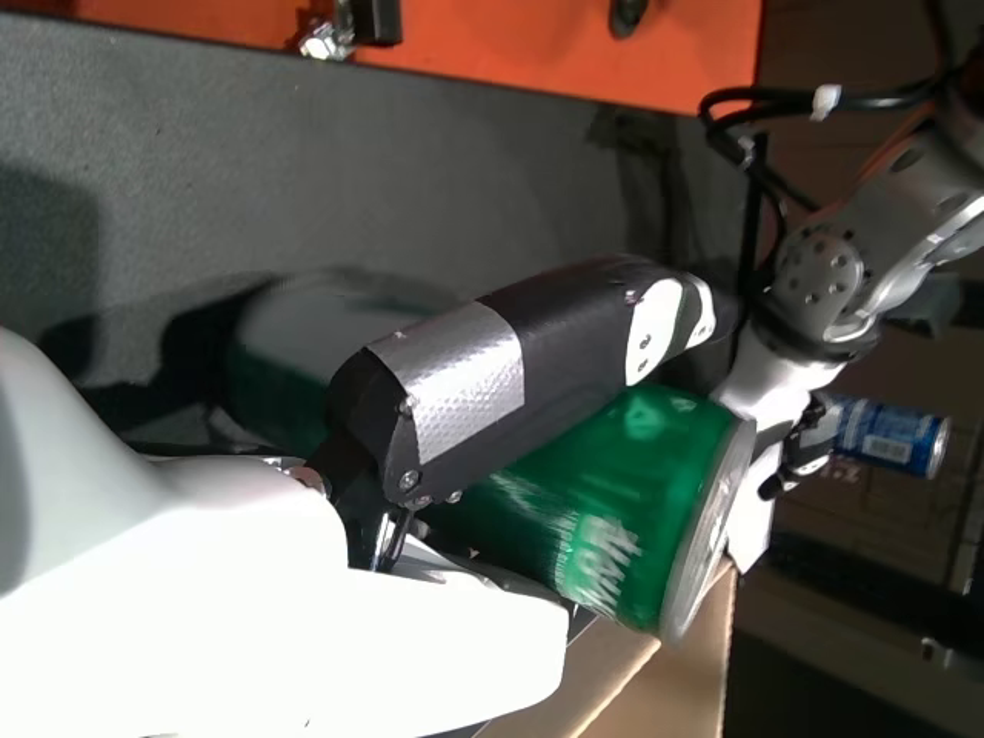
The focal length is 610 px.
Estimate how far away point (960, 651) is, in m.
0.55
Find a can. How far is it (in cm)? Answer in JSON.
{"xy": [903, 438], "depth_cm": 48.5}
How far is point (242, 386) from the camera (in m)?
0.17
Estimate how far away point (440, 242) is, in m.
0.23
